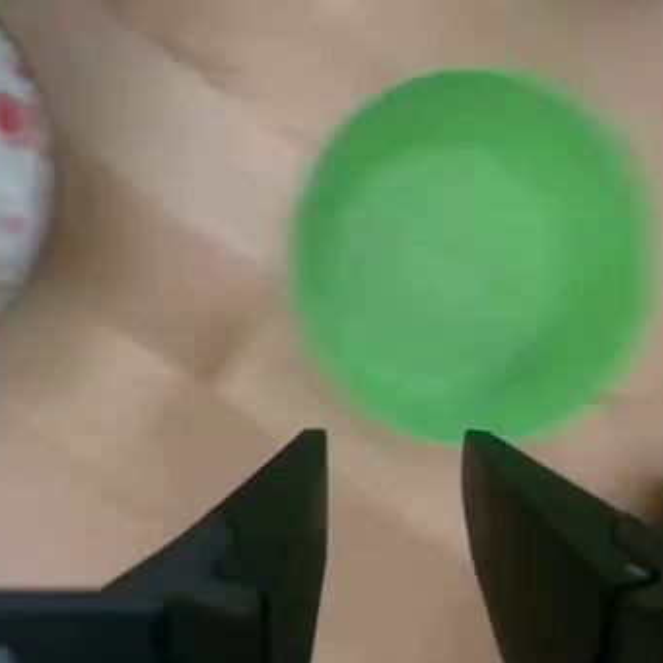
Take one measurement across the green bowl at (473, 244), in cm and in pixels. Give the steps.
Physical size: about 12.3 cm
Opposite edges: (294, 255), (650, 255)
Size in pixels = 650 - 294 = 356 px
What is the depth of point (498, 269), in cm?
24.4
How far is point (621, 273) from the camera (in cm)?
21.7
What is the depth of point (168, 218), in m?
0.24
